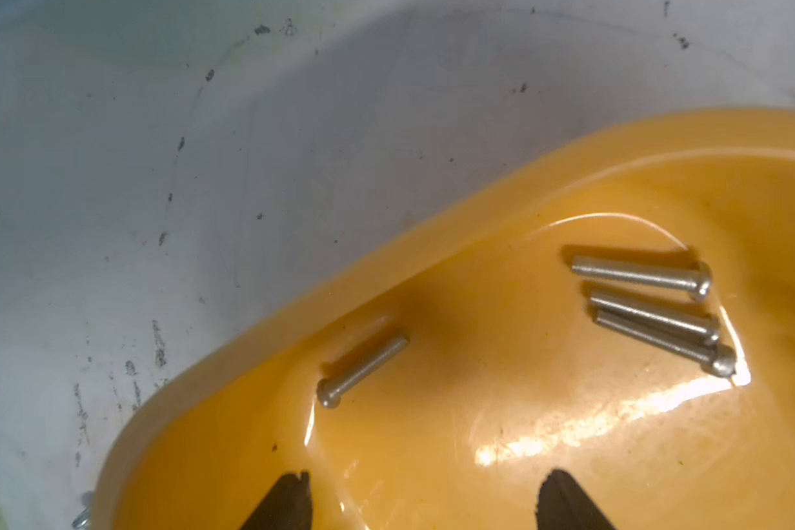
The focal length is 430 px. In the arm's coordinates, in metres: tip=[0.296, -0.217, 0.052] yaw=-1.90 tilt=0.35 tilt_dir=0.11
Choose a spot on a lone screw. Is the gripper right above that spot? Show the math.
Lone screw: at (361, 370)
Going straight down, the gripper lands at: (442, 387)
Gap right in the picture ≈ -0.026 m
Gap up in the picture ≈ 0.004 m
Picture right, in the arm's axes = (cos(yaw), sin(yaw)) = (cos(-1.90), sin(-1.90)) = (-0.323, -0.946)
Picture up, in the arm's axes = (-sin(yaw), cos(yaw)) = (0.946, -0.323)
Move = gap right × picture right + gap up × picture up = -0.026 × (-0.323, -0.946) + 0.004 × (0.946, -0.323) = (0.012, 0.023) m
New position = tip + move = (0.296, -0.217) + (0.012, 0.023) = (0.308, -0.194) m
Distance to move = √(0.012² + 0.023²) = 0.026 m
Lined up (within 0.02 m)? 0.026 ≥ 0.02, so no
